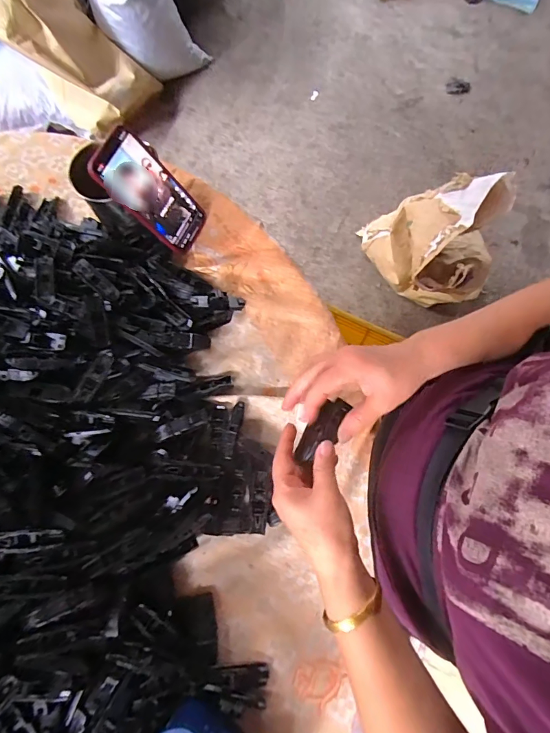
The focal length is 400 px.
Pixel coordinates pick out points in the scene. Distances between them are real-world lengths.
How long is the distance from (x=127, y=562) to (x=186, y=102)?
1.515m

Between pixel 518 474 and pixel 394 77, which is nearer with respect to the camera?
pixel 518 474

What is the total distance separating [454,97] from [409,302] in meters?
0.857

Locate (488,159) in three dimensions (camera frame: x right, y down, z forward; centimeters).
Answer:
(79.7, -77.4, 147.9)

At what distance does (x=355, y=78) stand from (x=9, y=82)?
1.172 metres

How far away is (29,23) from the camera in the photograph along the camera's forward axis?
104.1cm

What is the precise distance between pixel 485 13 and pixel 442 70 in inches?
12.33

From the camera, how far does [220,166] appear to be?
4.593ft

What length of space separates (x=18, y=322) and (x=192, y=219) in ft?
0.856

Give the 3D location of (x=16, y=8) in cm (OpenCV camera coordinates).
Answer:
(-66.0, -91.5, 101.2)

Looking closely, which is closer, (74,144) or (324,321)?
(324,321)

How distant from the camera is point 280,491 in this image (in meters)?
0.356

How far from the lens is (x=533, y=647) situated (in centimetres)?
18.3

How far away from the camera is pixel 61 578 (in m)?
0.413

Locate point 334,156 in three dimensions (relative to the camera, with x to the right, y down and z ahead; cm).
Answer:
(21.3, -75.3, 142.0)

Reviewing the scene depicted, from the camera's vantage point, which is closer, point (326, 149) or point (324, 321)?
point (324, 321)

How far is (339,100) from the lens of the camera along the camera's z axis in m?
1.433

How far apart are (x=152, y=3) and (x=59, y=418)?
1287mm

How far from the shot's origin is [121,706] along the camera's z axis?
418 mm

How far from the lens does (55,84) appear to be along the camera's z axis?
4.049 feet

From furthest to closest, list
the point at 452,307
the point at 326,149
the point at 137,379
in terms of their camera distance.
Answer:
the point at 326,149, the point at 452,307, the point at 137,379

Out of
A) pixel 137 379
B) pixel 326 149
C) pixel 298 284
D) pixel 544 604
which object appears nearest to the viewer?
pixel 544 604

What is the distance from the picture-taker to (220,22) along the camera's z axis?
54.60 inches
